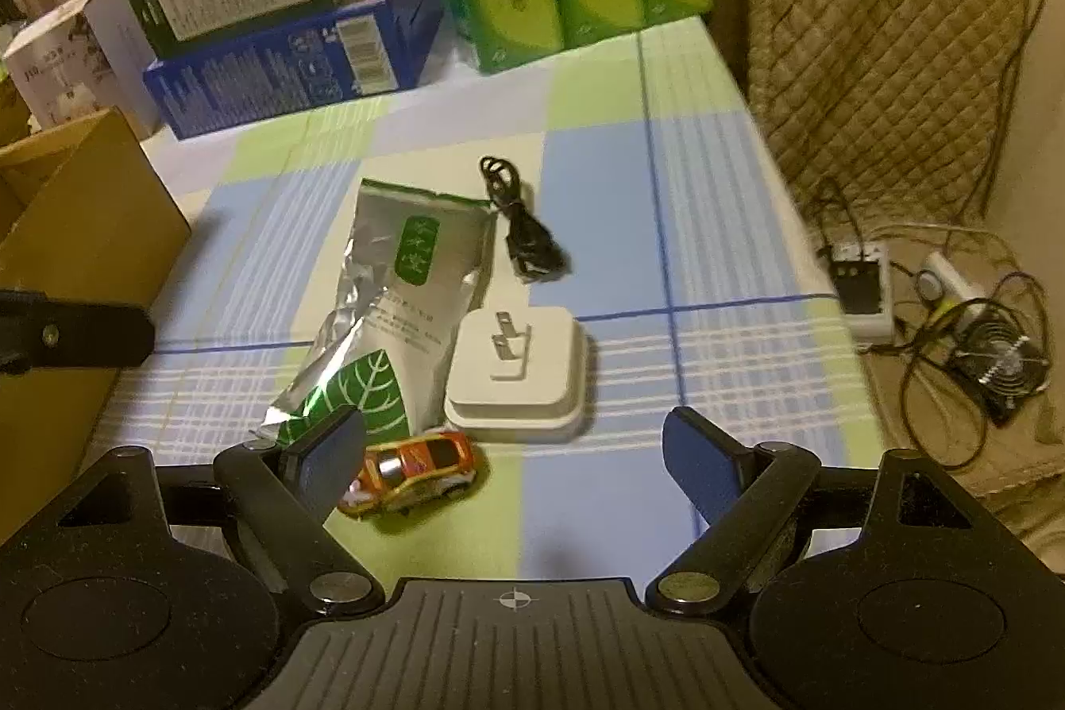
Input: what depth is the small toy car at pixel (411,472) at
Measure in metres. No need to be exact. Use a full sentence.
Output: The camera is separated from the small toy car at pixel (411,472) by 0.24 m.
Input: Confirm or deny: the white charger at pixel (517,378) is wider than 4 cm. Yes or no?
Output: yes
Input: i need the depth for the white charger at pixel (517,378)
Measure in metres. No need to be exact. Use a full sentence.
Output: In this image, the depth of the white charger at pixel (517,378) is roughly 0.26 m.
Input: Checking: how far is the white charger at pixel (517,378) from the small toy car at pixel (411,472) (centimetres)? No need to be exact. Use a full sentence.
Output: From the white charger at pixel (517,378) to the small toy car at pixel (411,472) it is 6 cm.
